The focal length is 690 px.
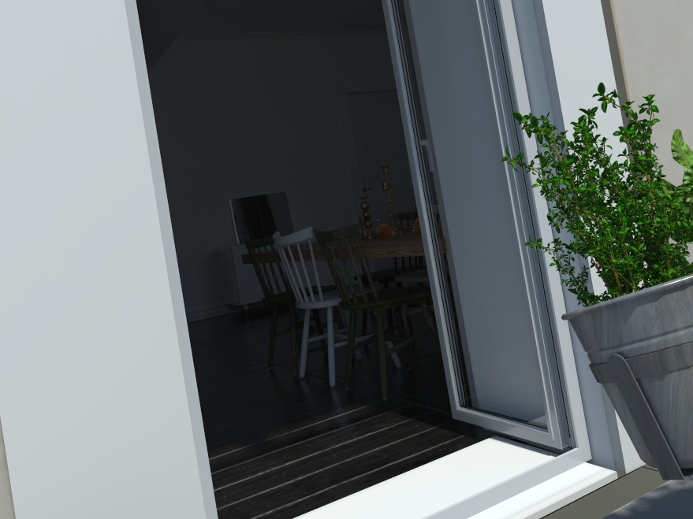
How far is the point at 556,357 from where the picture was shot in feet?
7.20

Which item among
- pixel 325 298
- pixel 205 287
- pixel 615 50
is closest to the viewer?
pixel 615 50

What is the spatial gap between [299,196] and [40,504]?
274 inches

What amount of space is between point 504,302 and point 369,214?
40.2 ft

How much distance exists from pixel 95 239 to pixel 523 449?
1.59 meters

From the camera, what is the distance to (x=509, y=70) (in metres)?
2.10

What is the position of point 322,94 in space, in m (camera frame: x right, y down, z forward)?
(-0.30, -2.02, 8.35)

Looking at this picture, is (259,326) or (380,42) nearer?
(259,326)

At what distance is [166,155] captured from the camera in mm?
7438

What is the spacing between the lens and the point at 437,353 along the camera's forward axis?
13.3ft

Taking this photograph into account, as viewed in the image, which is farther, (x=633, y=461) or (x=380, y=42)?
(x=380, y=42)

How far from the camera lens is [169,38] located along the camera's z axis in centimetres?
606

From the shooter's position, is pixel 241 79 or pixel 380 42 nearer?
pixel 241 79

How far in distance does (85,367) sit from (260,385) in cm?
271

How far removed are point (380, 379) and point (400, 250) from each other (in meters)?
0.93

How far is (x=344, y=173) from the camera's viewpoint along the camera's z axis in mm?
8473

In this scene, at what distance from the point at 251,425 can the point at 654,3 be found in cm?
239

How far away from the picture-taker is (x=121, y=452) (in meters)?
1.40

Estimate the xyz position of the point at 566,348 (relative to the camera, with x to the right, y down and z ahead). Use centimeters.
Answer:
(67, 27, 214)

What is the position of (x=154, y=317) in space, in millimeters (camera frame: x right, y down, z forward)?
(-387, 115, 1430)

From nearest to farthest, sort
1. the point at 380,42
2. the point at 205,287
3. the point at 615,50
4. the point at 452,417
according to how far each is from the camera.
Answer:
the point at 615,50, the point at 452,417, the point at 205,287, the point at 380,42

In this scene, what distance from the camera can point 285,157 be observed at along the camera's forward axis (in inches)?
319

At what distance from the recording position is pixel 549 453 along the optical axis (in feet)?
7.45
